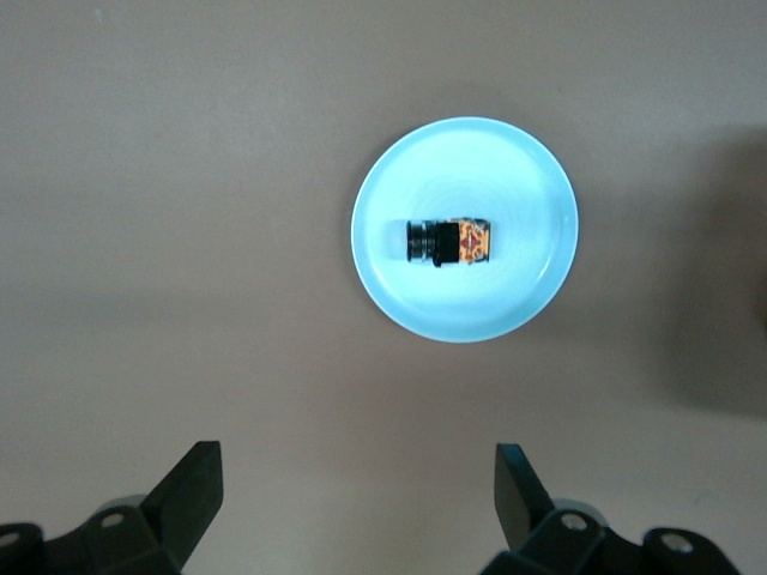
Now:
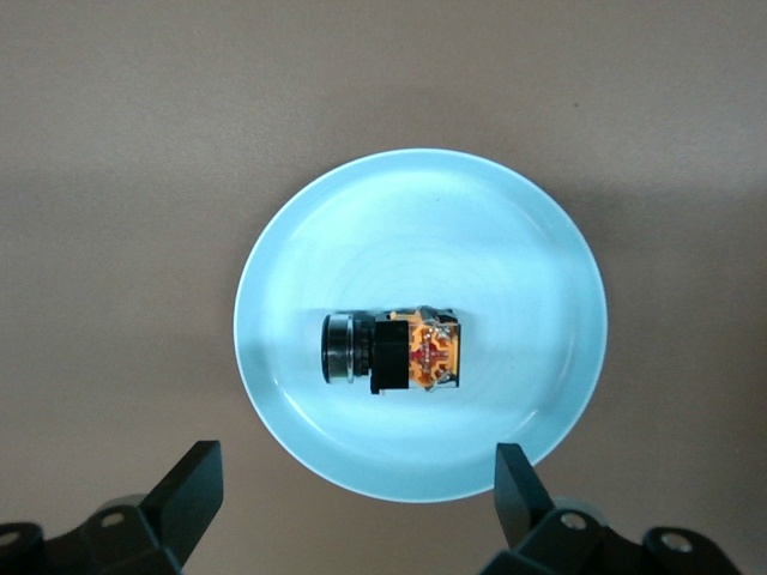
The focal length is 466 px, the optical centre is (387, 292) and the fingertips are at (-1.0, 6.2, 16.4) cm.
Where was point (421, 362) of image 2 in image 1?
[466, 246]
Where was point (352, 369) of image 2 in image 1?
[425, 252]
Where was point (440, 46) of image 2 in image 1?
[476, 54]
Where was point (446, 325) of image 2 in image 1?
[481, 224]
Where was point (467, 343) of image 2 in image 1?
[494, 237]
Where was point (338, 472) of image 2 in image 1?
[412, 322]
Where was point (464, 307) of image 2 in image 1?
[490, 217]
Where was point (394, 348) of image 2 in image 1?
[451, 238]
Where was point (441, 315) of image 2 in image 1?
[478, 219]
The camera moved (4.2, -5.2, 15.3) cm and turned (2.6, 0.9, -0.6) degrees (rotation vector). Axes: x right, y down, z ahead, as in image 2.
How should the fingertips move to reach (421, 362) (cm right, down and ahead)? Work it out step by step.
In image 1: (466, 246)
Lens distortion: small
With the camera's turn undone = (466, 246) rotated by (-2.6, -0.9, 0.6) degrees = (459, 268)
Parallax in y = 268 - 362 = -94 px
Pixels from centre = 268 - 292 = -24 px
Depth = (focal length · move down - pixels from centre · move ahead) / parallax = (466 · (-5.2) - (-24) · 15.3) / (-94) = (-2423.2 - (-367.2)) / (-94) = -2056 / (-94) = 21.9 cm
Right of the camera = (x - centre x) · depth / focal length = (421 - 387) · 21.9 / 466 = 1.6 cm
Down from the camera = (y - centre y) · depth / focal length = (362 - 292) · 21.9 / 466 = 3.3 cm
Offset = (right, down, depth) - fingertips = (1.6, 3.3, 21.9) - (-1.0, 6.2, 16.4) = (2.6, -2.9, 5.5) cm
Is that point where the fingertips would close? no
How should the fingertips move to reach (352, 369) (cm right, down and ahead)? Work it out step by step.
In image 1: (425, 252)
Lens distortion: small
With the camera's turn undone = (425, 252) rotated by (-2.6, -0.9, 0.6) degrees = (418, 274)
Parallax in y = 274 - 369 = -95 px
Pixels from centre = 274 - 292 = -18 px
Depth = (focal length · move down - pixels from centre · move ahead) / parallax = (466 · (-5.2) - (-18) · 15.3) / (-95) = (-2423.2 - (-275.4)) / (-95) = -2147.8 / (-95) = 22.6 cm
Right of the camera = (x - centre x) · depth / focal length = (352 - 387) · 22.6 / 466 = -1.7 cm
Down from the camera = (y - centre y) · depth / focal length = (369 - 292) · 22.6 / 466 = 3.7 cm
Offset = (right, down, depth) - fingertips = (-1.7, 3.7, 22.6) - (-1.0, 6.2, 16.4) = (-0.7, -2.5, 6.2) cm
Is that point where the fingertips would close? no
